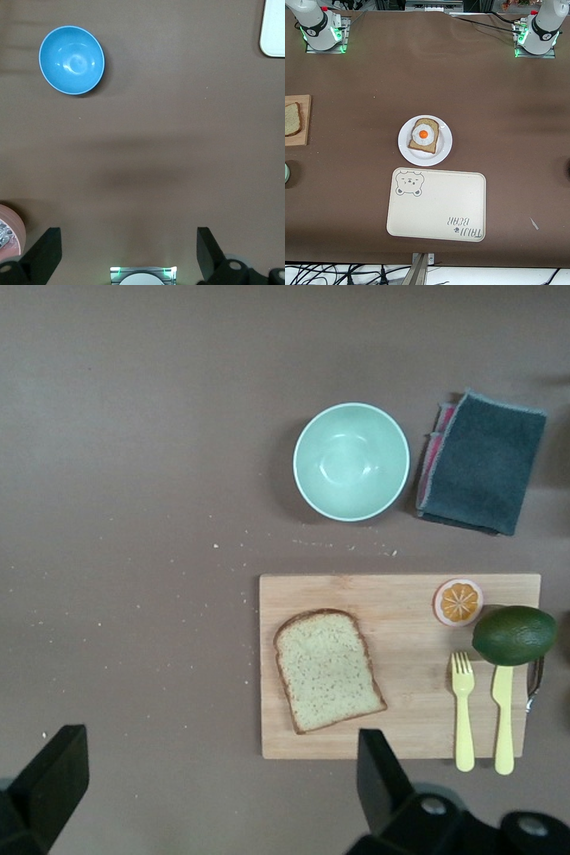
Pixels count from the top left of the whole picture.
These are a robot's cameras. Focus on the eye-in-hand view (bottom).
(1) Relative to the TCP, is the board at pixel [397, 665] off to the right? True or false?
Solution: True.
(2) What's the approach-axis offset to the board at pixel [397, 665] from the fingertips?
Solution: 15.0 in.
